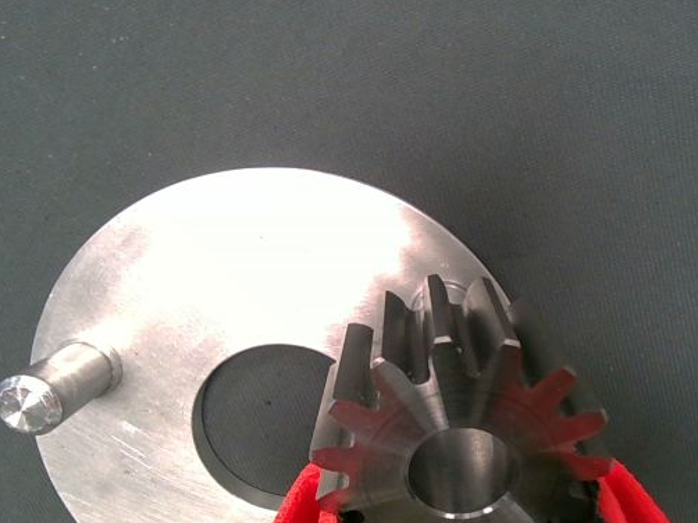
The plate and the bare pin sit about 0.050 m from each other.
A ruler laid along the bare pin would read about 0.030 m.
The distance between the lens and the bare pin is 0.118 m.
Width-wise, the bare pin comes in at 0.014 m.
